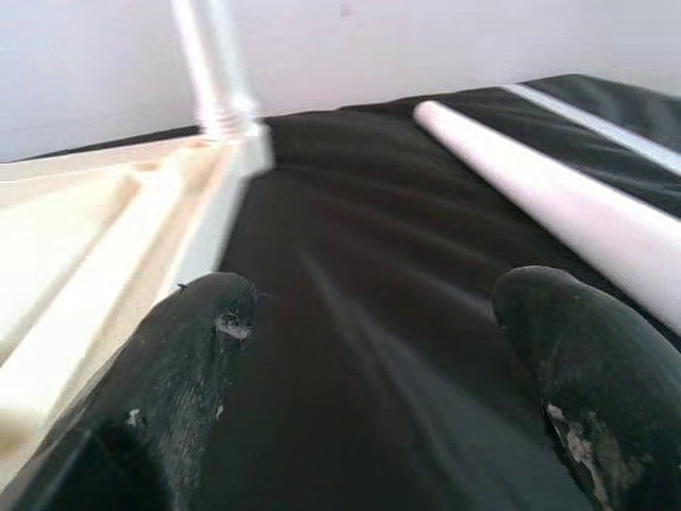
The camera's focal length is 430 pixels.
camera range gap point 217,158 over point 588,369 - 26cm
camera range gap point 336,25 over point 199,402 - 42cm
true distance point 217,158 to point 654,394 - 31cm
point 654,394 z distance from camera - 6cm
point 147,344 distance from lens - 7cm
depth to point 605,449 - 6cm
